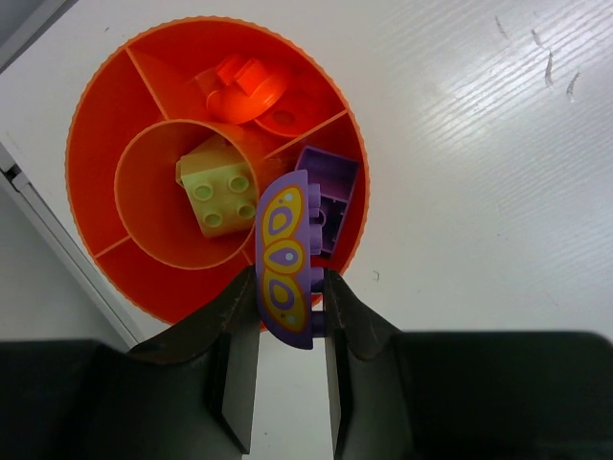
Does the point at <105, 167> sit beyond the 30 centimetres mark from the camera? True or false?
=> False.
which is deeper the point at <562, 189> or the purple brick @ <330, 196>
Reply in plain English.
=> I'd go with the point at <562, 189>.
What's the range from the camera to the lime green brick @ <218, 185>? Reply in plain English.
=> It's 16.7 centimetres away.
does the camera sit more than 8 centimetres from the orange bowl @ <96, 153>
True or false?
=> True.
